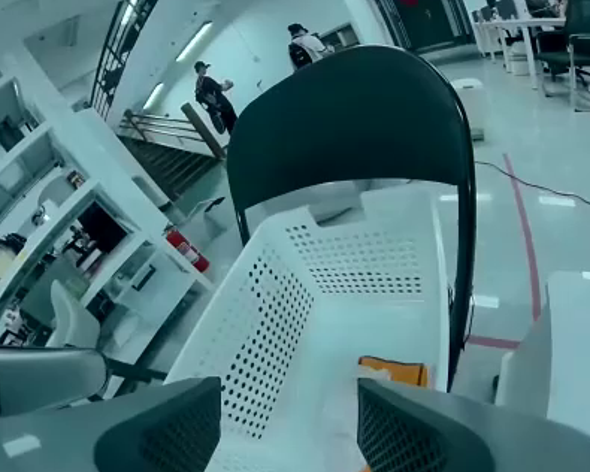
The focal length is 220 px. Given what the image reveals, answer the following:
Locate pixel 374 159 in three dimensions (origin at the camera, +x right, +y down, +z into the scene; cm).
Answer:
(10.5, -10.4, 29.2)

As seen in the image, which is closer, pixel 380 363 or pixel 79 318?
pixel 380 363

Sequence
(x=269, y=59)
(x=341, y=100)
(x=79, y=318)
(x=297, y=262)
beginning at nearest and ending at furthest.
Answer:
(x=341, y=100) < (x=297, y=262) < (x=79, y=318) < (x=269, y=59)

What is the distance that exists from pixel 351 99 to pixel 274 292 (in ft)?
1.002

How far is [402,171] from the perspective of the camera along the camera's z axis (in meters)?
0.272

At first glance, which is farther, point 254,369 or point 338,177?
point 338,177

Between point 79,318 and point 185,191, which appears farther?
point 185,191

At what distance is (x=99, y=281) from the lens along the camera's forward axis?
3.220 feet

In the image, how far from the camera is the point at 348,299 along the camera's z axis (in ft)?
1.351

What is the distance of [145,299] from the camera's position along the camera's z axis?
3.724ft

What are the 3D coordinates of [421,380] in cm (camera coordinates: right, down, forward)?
(14.7, 15.9, 20.5)

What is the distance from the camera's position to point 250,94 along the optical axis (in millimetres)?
4170

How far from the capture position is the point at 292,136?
1.167ft

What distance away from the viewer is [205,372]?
9.11 inches

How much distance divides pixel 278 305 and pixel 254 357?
95mm

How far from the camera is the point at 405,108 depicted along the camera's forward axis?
243mm

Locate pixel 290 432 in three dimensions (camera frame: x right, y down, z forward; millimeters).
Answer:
(-5, 301, 270)

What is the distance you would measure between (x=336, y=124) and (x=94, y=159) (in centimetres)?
174.3

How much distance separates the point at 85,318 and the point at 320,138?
1.047 m

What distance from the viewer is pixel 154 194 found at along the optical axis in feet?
10.382

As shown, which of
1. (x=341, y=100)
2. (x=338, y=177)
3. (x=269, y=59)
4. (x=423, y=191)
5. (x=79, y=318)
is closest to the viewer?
(x=423, y=191)

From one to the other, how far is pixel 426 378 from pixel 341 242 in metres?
0.217

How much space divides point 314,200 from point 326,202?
0.234ft
